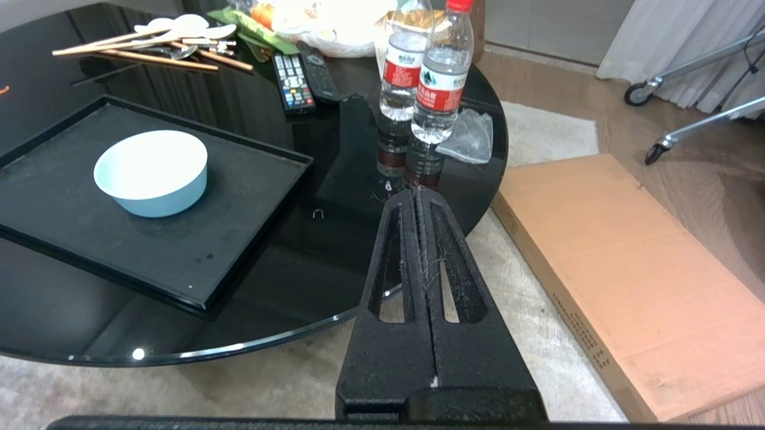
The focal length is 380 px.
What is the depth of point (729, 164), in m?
1.40
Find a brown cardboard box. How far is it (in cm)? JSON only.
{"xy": [662, 314], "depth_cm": 85.3}
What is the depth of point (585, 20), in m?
2.20
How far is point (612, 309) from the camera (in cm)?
85.6
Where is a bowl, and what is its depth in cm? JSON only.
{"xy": [150, 171], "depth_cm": 48.6}
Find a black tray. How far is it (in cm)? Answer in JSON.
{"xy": [176, 255], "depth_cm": 41.7}
